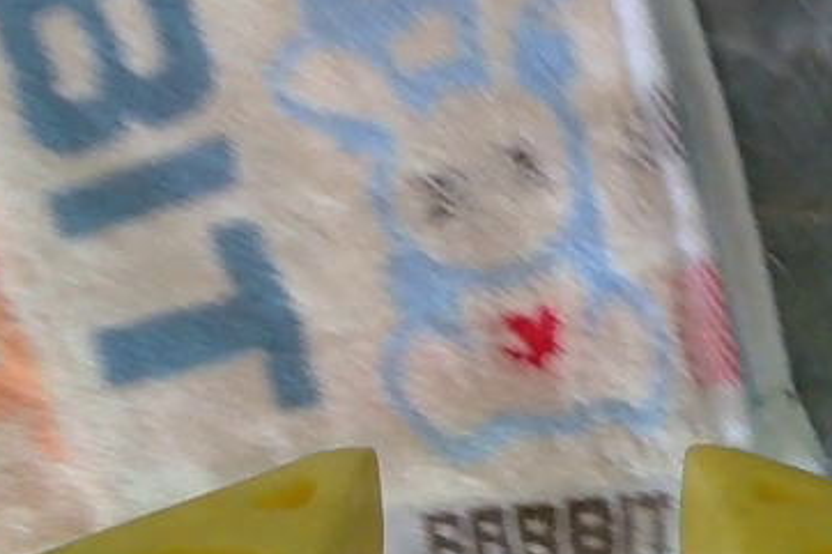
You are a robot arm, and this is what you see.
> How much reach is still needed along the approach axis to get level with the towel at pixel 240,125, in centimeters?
7.0 centimeters forward.
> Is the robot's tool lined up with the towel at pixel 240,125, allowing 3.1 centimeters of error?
No.
